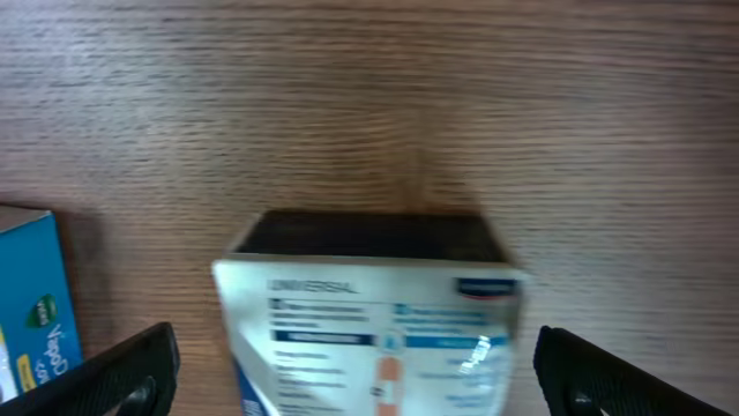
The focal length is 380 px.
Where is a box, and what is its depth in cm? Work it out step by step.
Position in the image: (371, 298)
Edge pixels: (223, 313), (517, 313)
Size in the image = 517 - 223 = 294 px
True size ≈ 7.8 cm
Depth = focal length * true size / size in the image = 380 * 7.8 / 294 = 10.1 cm
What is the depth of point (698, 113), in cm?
11.2
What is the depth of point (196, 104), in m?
0.117
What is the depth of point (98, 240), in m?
0.136
